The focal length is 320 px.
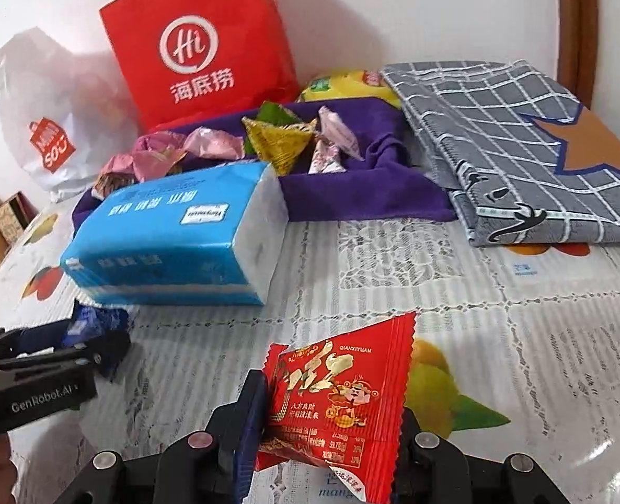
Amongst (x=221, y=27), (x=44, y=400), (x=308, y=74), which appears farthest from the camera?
(x=308, y=74)

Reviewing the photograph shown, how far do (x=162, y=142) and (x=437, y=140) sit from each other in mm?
275

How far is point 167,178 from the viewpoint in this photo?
222 millimetres

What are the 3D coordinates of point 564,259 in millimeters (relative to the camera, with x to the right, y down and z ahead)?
(180, -2, 177)

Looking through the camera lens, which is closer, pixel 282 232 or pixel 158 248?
pixel 158 248

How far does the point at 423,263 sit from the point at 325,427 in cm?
14.0

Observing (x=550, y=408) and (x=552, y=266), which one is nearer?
(x=550, y=408)

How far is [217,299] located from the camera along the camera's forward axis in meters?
0.192

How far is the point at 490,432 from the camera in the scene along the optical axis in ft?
0.365

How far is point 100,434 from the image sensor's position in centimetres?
13.7

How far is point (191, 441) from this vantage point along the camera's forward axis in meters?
0.070

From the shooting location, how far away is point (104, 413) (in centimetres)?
14.8

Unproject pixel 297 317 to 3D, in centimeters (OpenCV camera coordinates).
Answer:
(-0.7, 3.7, 18.2)

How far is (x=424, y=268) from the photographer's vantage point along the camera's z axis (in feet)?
0.630

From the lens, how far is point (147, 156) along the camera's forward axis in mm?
259

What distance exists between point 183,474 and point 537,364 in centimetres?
16.7

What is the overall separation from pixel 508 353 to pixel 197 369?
0.172 meters

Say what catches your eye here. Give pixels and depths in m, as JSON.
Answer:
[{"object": "blue packet", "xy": [93, 326], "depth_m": 0.170}, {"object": "folded grey checked cloth", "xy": [532, 151], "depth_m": 0.251}, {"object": "red snack packet", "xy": [344, 402], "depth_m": 0.082}, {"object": "purple towel", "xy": [349, 193], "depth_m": 0.227}, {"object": "fruit-print cloth", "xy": [569, 339], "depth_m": 0.135}, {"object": "red paper bag", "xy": [203, 41], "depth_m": 0.335}]
